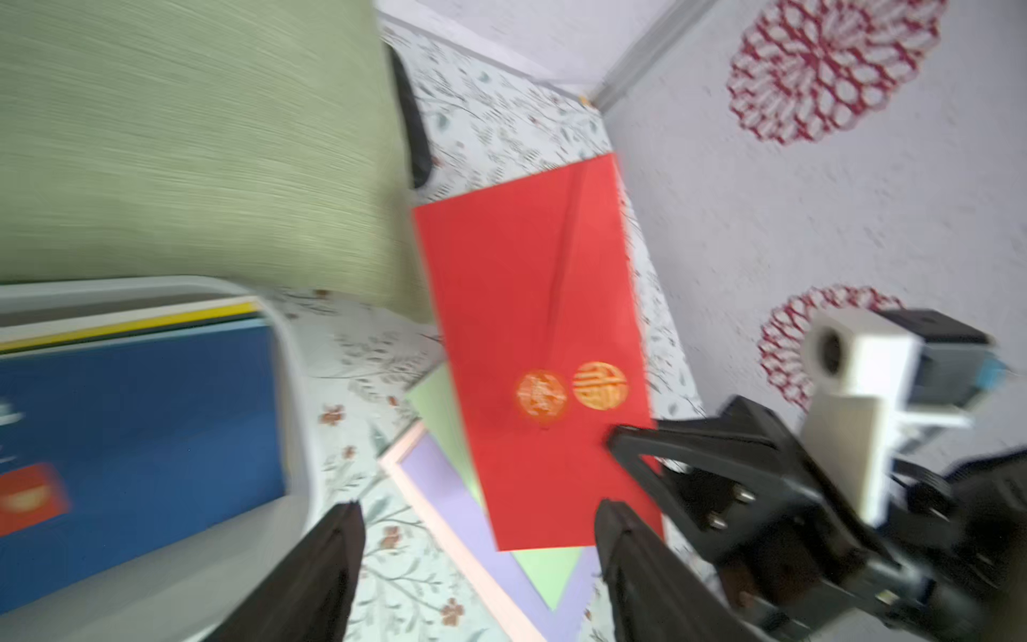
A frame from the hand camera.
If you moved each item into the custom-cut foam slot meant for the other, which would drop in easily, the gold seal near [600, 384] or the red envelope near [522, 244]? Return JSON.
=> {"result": "the gold seal"}
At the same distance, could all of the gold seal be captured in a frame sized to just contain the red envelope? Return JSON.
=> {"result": "yes"}
